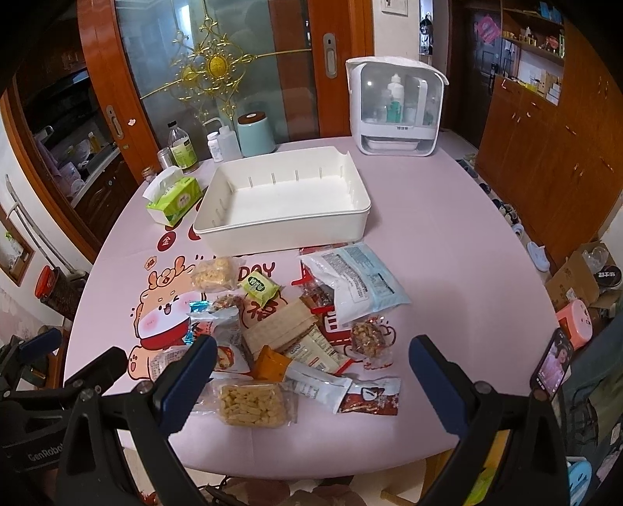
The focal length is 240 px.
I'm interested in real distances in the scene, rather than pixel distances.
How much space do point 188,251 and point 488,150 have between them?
2.443m

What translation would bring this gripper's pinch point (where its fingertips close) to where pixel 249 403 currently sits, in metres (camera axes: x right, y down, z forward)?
(-0.082, 0.137, 0.133)

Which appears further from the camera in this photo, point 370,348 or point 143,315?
point 143,315

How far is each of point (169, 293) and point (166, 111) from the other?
0.662 metres

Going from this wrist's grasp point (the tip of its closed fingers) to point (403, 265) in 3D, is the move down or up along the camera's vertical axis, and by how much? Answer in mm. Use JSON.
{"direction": "up", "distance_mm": 41}

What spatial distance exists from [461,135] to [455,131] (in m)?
0.157

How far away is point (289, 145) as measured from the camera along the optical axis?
28.22 inches

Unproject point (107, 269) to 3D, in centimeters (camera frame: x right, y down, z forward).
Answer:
(-56.1, 0.5, 47.4)

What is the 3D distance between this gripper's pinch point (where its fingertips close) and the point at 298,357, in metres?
0.207

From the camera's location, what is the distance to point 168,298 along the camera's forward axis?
0.405m

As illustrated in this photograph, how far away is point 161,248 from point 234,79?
1.864 feet

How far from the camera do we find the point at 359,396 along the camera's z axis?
0.273 m

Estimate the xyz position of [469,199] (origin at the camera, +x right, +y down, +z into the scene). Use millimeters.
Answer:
(411, -179, 504)

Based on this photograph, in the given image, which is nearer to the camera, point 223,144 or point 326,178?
point 326,178

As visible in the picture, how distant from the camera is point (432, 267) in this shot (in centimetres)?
39.7

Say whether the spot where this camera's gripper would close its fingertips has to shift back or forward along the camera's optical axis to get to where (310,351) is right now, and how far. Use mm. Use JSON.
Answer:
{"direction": "forward", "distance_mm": 188}

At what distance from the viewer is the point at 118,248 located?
1.698 feet

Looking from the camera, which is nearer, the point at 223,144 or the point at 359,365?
the point at 359,365

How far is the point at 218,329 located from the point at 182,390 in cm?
22.9

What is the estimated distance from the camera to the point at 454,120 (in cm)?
238.7

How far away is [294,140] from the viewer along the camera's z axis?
0.783 meters

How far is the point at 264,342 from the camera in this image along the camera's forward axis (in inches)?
13.05

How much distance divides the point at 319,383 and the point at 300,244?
0.248 m

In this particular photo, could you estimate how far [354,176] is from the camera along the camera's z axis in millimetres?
459

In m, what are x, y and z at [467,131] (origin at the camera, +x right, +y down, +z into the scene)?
(2.014, -1.770, 2.224)

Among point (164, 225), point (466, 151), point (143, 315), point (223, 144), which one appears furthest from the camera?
point (466, 151)

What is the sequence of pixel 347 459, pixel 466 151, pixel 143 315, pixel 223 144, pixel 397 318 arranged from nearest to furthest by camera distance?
pixel 347 459 → pixel 397 318 → pixel 143 315 → pixel 223 144 → pixel 466 151
